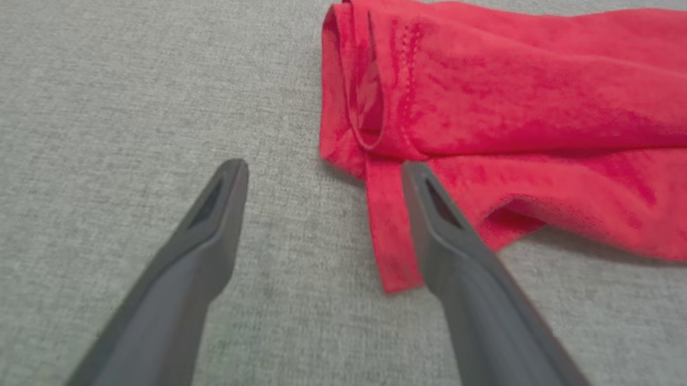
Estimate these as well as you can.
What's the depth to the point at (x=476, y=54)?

roughly 13.0 cm

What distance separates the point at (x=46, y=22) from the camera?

roughly 17.9 cm

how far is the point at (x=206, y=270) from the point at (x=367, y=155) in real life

roughly 6.9 cm

